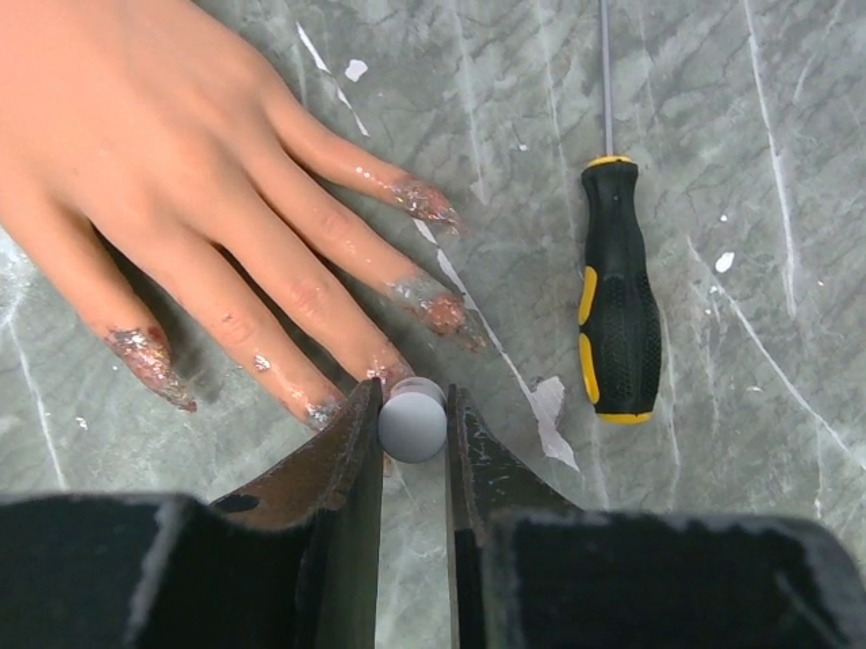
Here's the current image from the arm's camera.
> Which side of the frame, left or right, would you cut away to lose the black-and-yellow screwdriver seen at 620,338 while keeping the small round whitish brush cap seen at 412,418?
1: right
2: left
1
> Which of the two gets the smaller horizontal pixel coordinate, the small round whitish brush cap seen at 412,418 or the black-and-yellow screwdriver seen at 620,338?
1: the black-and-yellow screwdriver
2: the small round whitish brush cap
2
